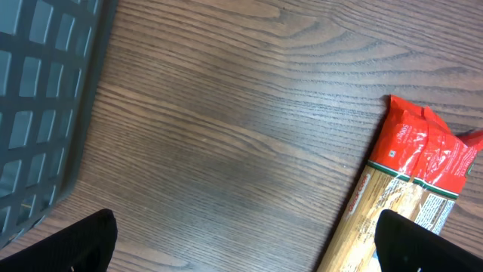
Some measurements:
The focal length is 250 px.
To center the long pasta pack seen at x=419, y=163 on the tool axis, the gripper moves 16 cm right and 4 cm down.
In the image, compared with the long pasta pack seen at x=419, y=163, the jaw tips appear lower.
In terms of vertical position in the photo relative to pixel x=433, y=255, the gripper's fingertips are further up.
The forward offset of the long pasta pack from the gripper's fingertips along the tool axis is 11 cm.
